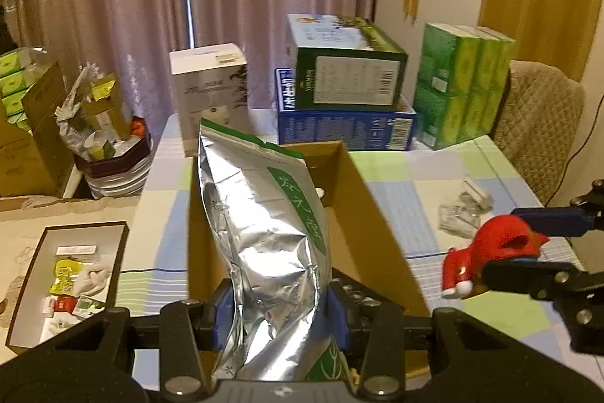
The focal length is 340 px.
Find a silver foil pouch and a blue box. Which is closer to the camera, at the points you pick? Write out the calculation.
Silver foil pouch: pixel (265, 214), depth ≈ 15.4 cm
Blue box: pixel (363, 130), depth ≈ 64.6 cm
Comparison: 15.4 < 64.6
Answer: silver foil pouch
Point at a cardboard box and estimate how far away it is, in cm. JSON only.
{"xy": [346, 63], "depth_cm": 55.1}
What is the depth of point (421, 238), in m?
0.52
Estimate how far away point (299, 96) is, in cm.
59.4
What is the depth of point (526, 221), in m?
0.17
